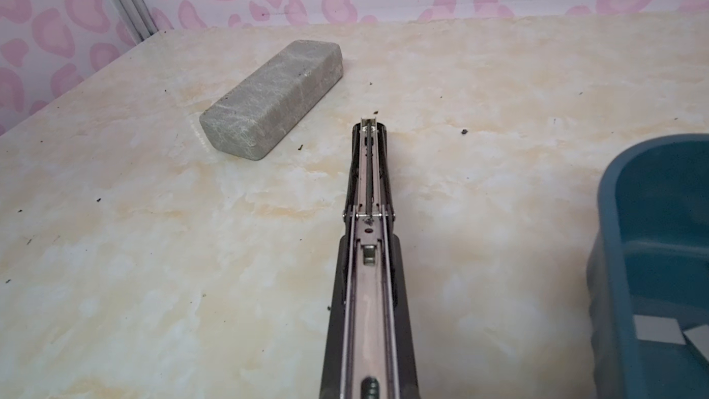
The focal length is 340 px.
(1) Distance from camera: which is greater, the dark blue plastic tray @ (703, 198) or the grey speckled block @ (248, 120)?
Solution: grey speckled block
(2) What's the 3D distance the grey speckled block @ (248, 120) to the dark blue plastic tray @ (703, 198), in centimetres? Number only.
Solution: 30.9
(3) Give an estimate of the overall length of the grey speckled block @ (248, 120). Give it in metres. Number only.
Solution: 0.163
